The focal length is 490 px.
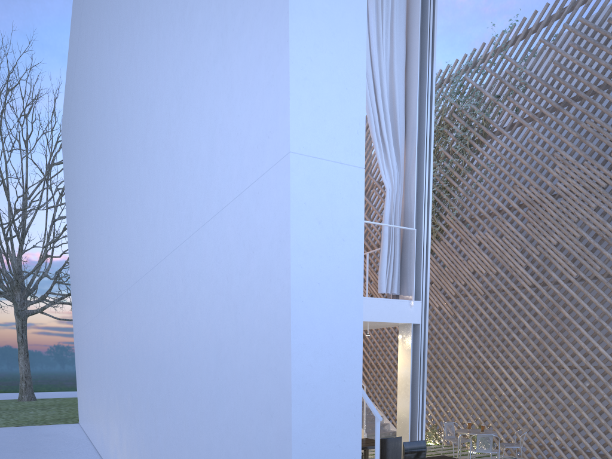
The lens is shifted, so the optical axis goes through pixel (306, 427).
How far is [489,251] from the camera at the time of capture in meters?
5.10

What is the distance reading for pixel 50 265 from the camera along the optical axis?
1322 cm

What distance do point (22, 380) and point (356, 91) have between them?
13669 mm

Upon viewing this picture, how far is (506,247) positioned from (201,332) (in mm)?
4231

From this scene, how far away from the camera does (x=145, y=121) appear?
7.33ft

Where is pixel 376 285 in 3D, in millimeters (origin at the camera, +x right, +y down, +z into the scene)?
(925, -1853, 6424)

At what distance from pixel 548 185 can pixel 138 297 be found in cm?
392

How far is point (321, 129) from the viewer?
1.06 meters

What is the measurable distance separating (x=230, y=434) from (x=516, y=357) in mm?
4246

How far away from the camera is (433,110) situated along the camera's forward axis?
349 centimetres

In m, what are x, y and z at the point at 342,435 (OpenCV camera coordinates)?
(0.09, 0.02, 1.18)

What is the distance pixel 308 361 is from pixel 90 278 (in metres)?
4.49

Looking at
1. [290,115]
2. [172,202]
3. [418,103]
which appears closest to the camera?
[290,115]

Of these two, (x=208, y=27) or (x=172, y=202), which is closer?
(x=208, y=27)

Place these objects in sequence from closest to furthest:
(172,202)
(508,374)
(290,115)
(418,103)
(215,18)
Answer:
(290,115), (215,18), (172,202), (418,103), (508,374)

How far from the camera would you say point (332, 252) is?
1.11m

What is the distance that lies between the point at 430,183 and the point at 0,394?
15793mm

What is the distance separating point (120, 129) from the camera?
9.27ft

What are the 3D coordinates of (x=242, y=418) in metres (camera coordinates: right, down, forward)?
(-0.18, -0.03, 1.38)

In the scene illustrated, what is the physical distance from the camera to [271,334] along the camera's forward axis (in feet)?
3.85

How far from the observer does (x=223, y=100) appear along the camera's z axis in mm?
1355

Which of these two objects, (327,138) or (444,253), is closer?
(327,138)
